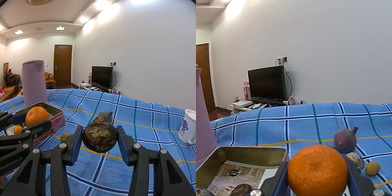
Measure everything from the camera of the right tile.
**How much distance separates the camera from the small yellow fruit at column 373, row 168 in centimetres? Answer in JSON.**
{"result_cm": 19.5}

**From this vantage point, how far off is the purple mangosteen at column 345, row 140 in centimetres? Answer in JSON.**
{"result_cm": 26.8}

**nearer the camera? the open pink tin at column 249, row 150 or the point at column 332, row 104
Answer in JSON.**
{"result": "open pink tin at column 249, row 150"}

